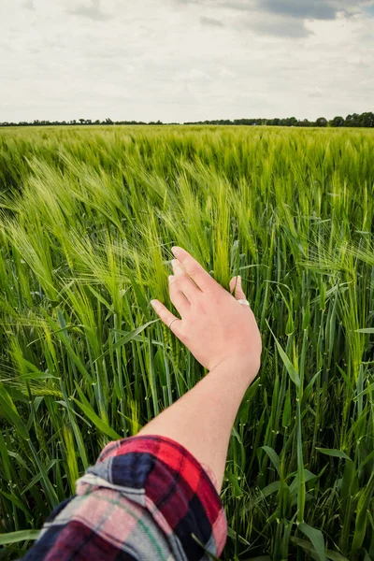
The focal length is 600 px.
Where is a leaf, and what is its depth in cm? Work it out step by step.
Position in the image: (287, 362)
Endpoints: (266, 322), (299, 386)
Size in the image = √((299 - 266)² + (386 - 322)²) = 72 px
Real size ≈ 10.0 cm
Distance = focal length × real size / size in the image = 600 × 10.0 / 72 = 83.3 cm
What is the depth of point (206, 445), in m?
0.652
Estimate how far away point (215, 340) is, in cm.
85.9
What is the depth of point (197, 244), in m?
1.135
